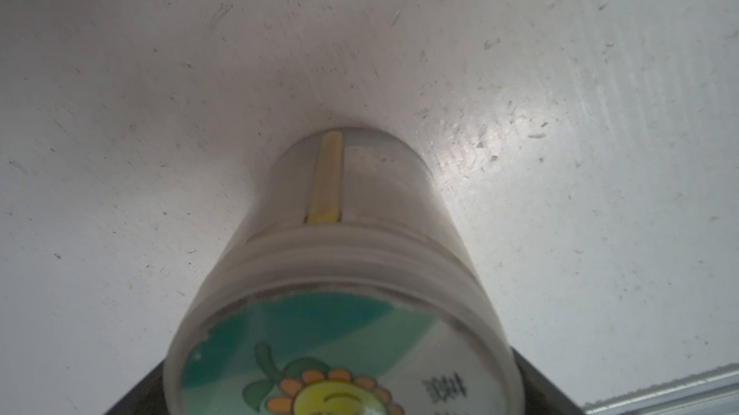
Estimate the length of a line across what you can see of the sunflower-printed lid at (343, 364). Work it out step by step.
Actual size ≈ 6.1 cm
Opposite edges: (184, 364), (493, 364)
Apparent size = 493 - 184 = 309 px
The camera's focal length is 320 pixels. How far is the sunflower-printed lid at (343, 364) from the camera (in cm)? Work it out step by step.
Distance = focal length · actual size / apparent size = 320 · 6.1 / 309 = 6.3 cm
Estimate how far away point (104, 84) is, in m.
0.13
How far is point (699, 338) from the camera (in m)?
0.16
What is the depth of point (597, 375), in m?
0.18
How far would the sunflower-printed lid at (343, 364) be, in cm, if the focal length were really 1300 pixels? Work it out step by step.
Distance = focal length · actual size / apparent size = 1300 · 6.1 / 309 = 25.7 cm
